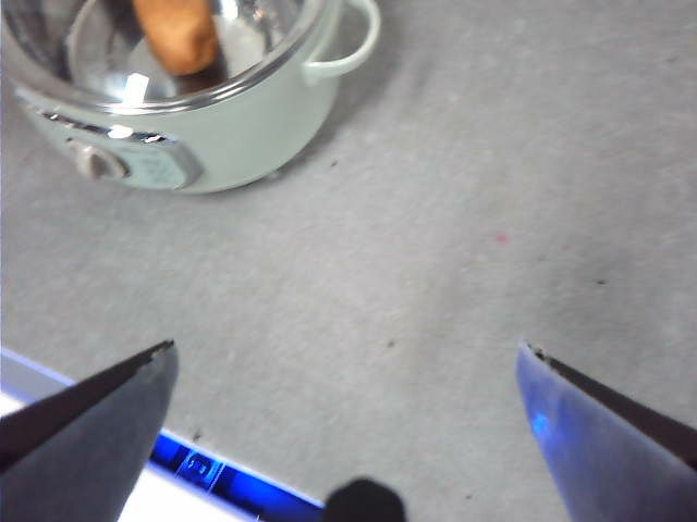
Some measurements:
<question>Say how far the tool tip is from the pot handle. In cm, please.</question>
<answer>24.4</answer>
